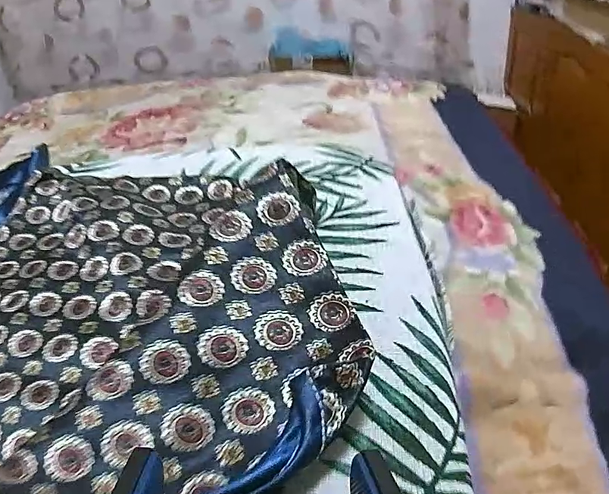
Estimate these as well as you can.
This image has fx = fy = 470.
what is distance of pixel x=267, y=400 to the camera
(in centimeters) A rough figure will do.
Depth: 15 centimeters.
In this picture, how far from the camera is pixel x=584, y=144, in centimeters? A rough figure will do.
Roughly 136 centimeters from the viewpoint.
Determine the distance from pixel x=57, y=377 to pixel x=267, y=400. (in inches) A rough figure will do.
About 3 inches apart.
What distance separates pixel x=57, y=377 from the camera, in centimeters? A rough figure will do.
16 centimeters from the camera.
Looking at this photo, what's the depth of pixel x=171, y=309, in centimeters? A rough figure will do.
Somewhere near 18 centimeters.
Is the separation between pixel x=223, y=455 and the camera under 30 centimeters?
Yes.
